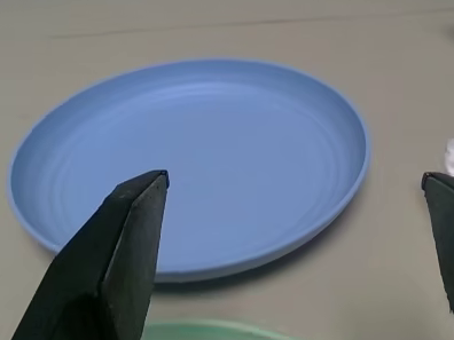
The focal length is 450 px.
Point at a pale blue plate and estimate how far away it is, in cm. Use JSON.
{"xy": [189, 164], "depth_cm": 26.1}
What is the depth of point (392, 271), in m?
0.198
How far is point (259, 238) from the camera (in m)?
0.207
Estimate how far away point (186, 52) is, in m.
0.405
